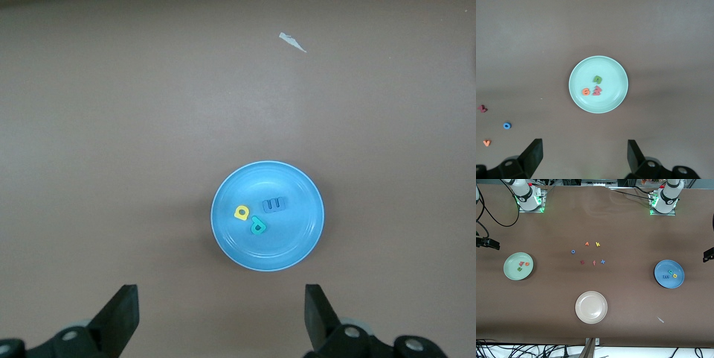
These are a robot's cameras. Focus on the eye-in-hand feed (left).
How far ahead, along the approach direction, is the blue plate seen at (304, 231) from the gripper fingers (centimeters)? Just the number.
34.8
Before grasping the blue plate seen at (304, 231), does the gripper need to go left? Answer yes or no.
No
